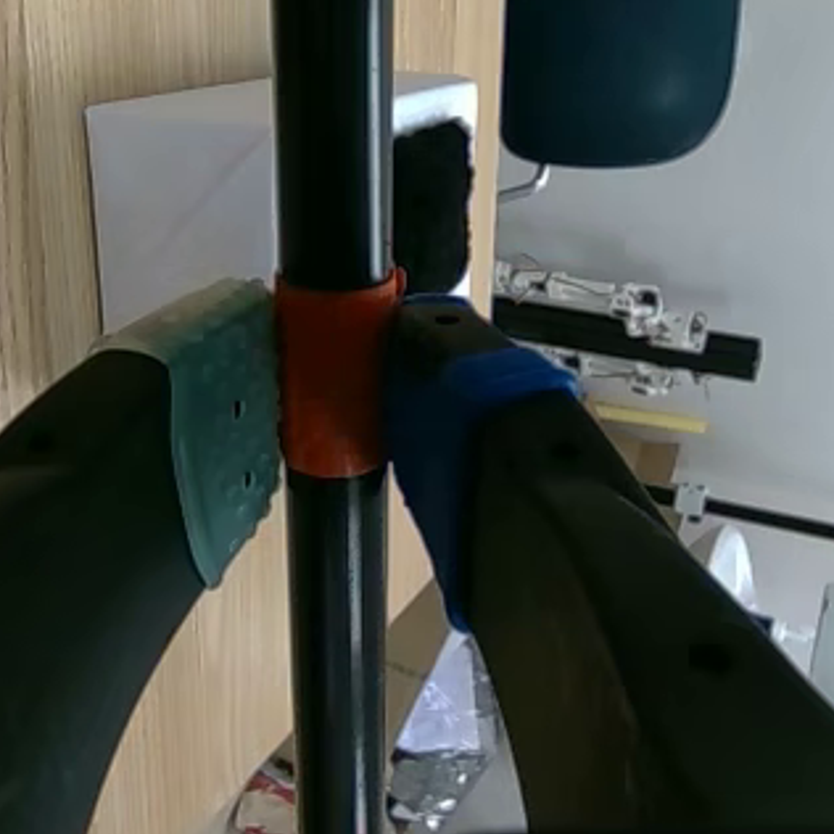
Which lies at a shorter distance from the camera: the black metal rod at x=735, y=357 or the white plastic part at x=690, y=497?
The white plastic part
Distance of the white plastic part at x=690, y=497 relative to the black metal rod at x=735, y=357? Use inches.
28 inches
